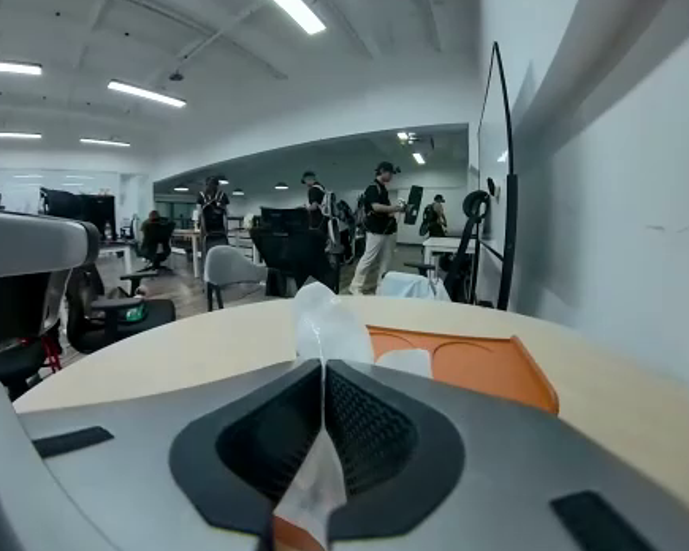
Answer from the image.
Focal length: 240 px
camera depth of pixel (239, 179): 5.0 metres.
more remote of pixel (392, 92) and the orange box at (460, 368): Pixel (392, 92).
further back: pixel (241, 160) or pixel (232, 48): Pixel (241, 160).
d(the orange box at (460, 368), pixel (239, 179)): 5.9 metres.
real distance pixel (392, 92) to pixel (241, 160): 2.9 metres.
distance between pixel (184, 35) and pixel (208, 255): 3.3 metres.
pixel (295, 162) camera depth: 4.6 metres.
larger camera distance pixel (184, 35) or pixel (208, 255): Pixel (184, 35).
